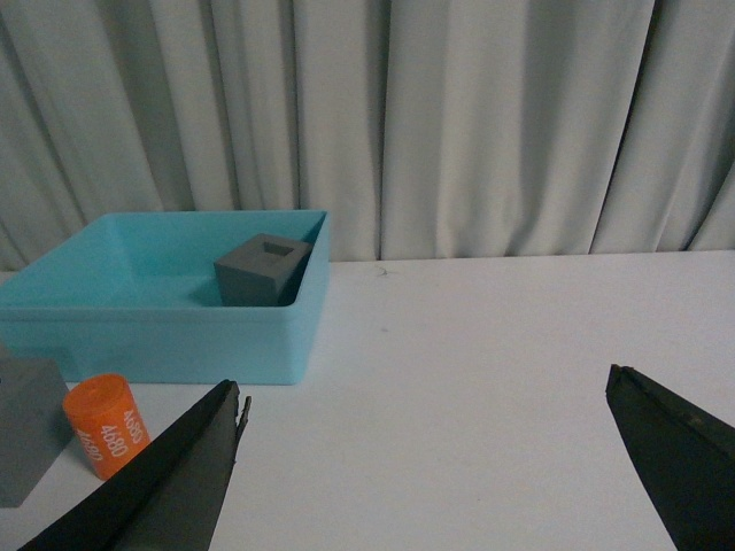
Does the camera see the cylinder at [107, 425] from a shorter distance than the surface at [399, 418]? Yep.
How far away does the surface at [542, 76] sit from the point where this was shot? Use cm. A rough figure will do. 57 centimeters.
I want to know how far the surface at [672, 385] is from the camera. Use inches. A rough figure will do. 18 inches.
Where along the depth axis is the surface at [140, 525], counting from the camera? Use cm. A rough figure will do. 6 centimeters.
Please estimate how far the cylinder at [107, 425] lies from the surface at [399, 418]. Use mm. 248 millimeters.
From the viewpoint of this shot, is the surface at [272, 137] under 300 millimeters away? Nope.
